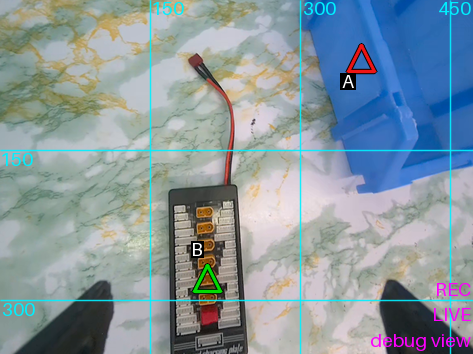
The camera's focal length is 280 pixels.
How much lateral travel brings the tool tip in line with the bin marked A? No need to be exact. I'd say 114 mm to the right.
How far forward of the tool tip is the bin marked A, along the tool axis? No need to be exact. Approximately 197 mm.
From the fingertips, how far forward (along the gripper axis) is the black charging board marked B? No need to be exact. That'd be 111 mm.
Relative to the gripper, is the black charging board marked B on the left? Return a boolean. true
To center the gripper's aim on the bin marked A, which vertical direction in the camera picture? Up, as the camera sees it.
